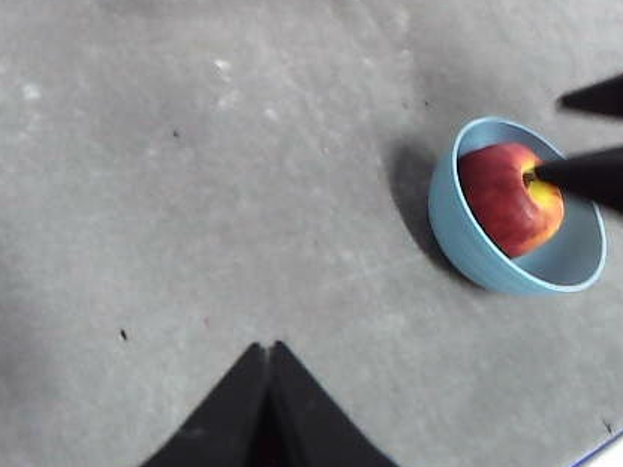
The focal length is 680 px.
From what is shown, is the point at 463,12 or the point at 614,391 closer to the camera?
the point at 614,391

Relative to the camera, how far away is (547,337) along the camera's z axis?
1.564 feet

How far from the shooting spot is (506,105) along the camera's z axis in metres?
0.585

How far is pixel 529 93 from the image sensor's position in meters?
0.612

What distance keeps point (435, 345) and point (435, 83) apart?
0.744ft

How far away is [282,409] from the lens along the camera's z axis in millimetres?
96

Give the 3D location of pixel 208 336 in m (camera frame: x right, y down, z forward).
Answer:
(-0.051, 0.051, 0.342)

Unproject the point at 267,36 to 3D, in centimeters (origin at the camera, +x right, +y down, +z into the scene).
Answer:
(-3.1, -13.7, 46.6)

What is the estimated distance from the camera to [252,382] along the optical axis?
0.104 meters

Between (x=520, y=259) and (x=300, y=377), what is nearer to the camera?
(x=300, y=377)

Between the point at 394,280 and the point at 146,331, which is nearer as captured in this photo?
the point at 146,331

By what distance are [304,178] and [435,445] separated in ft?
0.560

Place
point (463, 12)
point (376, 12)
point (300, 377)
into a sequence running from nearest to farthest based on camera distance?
point (300, 377) → point (376, 12) → point (463, 12)

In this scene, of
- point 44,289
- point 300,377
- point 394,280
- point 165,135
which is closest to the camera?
point 300,377

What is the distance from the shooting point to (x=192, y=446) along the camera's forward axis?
8.6 cm

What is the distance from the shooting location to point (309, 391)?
0.329ft

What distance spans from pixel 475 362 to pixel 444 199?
102mm

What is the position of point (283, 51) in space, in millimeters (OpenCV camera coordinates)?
(-19, -127, 467)

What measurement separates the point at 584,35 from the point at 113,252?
1.923 feet

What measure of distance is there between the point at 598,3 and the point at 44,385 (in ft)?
2.384

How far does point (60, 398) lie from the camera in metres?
0.292

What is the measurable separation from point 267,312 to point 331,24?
0.817ft

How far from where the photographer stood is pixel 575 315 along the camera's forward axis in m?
0.504
